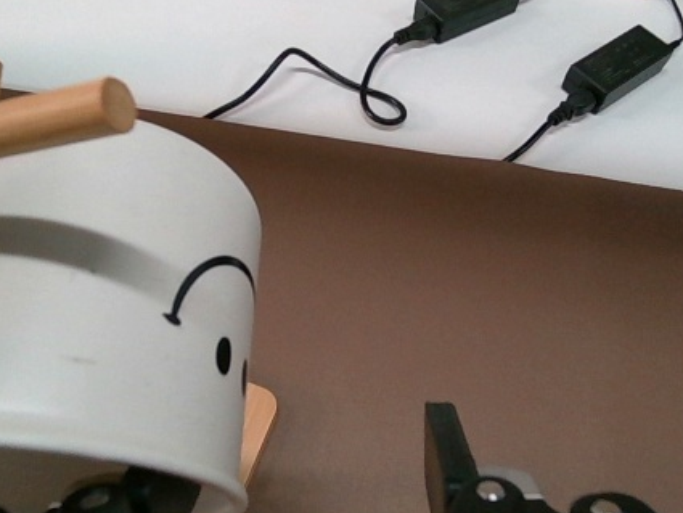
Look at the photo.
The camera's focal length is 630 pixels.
* **wrist image vertical delta from the tool axis to the cup at pixel 74,288:** Up 47 mm
* **hand lateral shift for the cup at pixel 74,288:** Left 47 mm
